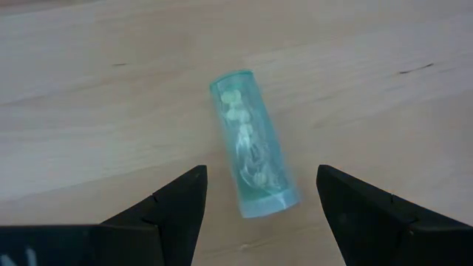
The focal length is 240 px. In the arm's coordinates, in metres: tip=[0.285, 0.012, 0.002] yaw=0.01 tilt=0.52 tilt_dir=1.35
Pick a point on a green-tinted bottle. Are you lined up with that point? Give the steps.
Green-tinted bottle: at (253, 144)
Going straight down, the gripper lands at: (259, 176)
Gap right in the image ≈ -0.003 m
Gap up in the image ≈ 0.015 m
Image right, in the arm's axes = (cos(yaw), sin(yaw)) = (cos(0.01), sin(0.01)) = (1.000, 0.010)
Image up, in the arm's axes = (-sin(yaw), cos(yaw)) = (-0.010, 1.000)
Move = gap right × image right + gap up × image up = -0.003 × (1.000, 0.010) + 0.015 × (-0.010, 1.000) = (-0.003, 0.015) m
Target = tip + move = (0.285, 0.012) + (-0.003, 0.015) = (0.282, 0.027) m
Distance to move = √((-0.003)² + 0.015²) = 0.015 m
Lined up (within 0.02 m)? 0.015 < 0.02, so yes
